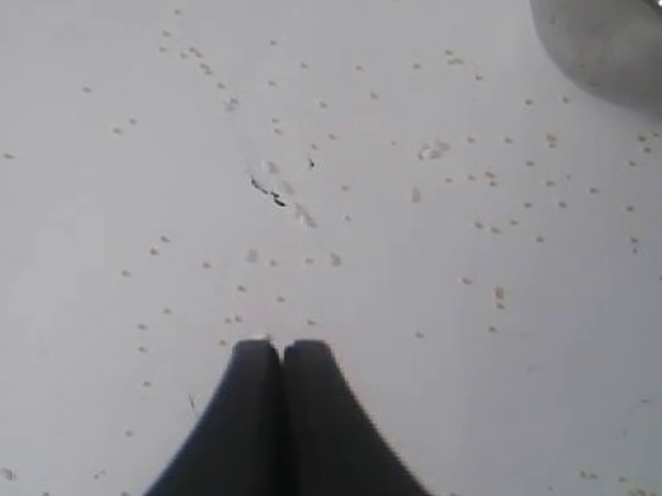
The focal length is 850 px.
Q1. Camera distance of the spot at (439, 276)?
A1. Approx. 272 mm.

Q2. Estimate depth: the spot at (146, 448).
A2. Approx. 267 mm.

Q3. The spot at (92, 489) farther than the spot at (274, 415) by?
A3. Approx. 170 mm.

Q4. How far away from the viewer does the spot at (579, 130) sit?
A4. Approx. 276 mm.

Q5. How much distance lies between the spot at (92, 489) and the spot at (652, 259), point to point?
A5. Approx. 186 mm.

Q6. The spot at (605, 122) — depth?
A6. Approx. 276 mm.

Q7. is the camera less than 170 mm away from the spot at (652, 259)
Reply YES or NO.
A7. NO.

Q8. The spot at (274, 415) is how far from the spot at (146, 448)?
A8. Approx. 184 mm.

